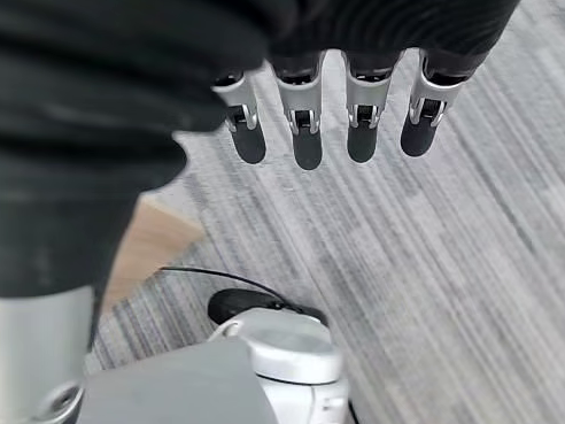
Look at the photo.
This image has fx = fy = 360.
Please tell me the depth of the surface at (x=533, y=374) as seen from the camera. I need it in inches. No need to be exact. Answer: roughly 20 inches
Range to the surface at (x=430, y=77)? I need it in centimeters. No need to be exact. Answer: roughly 13 centimeters
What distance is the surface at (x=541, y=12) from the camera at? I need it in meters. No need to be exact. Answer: roughly 0.63 meters
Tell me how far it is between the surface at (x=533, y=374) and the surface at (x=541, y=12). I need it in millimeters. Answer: roughly 595 millimeters
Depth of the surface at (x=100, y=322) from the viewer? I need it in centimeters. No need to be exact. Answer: roughly 57 centimeters
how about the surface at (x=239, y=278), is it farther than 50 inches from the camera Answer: nope
